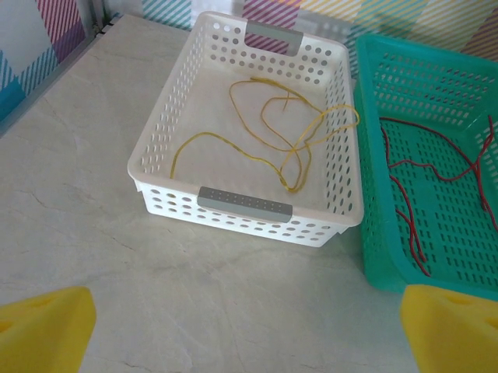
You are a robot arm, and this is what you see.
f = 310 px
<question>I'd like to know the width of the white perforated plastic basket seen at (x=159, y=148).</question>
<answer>~208 millimetres</answer>
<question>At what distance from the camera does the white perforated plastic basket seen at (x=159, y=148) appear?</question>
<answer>~330 millimetres</answer>
